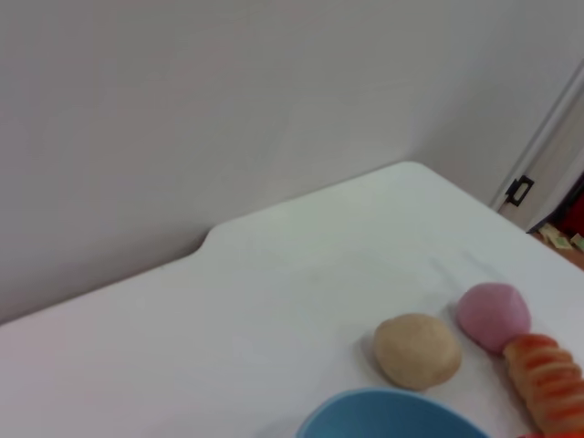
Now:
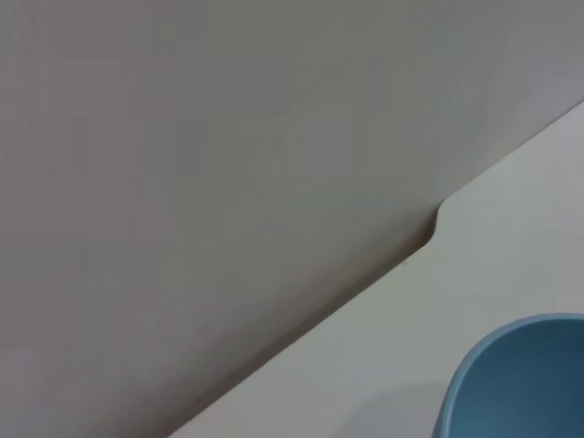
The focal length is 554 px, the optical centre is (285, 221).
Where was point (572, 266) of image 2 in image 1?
[304, 297]
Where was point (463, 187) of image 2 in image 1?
[237, 217]
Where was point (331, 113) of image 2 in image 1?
[109, 102]
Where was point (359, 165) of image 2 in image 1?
[133, 162]
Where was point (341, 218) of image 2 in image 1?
[108, 209]
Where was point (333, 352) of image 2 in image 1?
[66, 333]
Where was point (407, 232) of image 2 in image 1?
[177, 244]
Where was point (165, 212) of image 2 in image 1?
out of view
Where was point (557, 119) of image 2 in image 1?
[330, 183]
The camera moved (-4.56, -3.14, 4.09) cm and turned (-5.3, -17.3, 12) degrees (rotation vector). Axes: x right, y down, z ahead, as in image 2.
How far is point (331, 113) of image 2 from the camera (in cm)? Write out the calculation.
Match in image 1: (109, 102)
Lens distortion: small
With the camera's turn undone = (109, 102) rotated by (5.3, 17.3, -12) degrees = (254, 76)
Disparity in x = 254 - 331 = -77 px
Pixels from centre = 254 - 285 = -31 px
Depth = (focal length * move right - pixels from centre * move ahead) / disparity = (554 * (-4.56) - (-31) * 4.09) / (-77) = (-2526.24 - (-126.79)) / (-77) = -2399.45 / (-77) = 31.2 cm
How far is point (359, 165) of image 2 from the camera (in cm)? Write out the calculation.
Match in image 1: (133, 162)
Lens distortion: small
With the camera's turn undone = (133, 162) rotated by (5.3, 17.3, -12) degrees = (288, 128)
Disparity in x = 288 - 359 = -71 px
Pixels from centre = 288 - 285 = 3 px
Depth = (focal length * move right - pixels from centre * move ahead) / disparity = (554 * (-4.56) - 3 * 4.09) / (-71) = (-2526.24 - 12.27) / (-71) = -2538.51 / (-71) = 35.8 cm
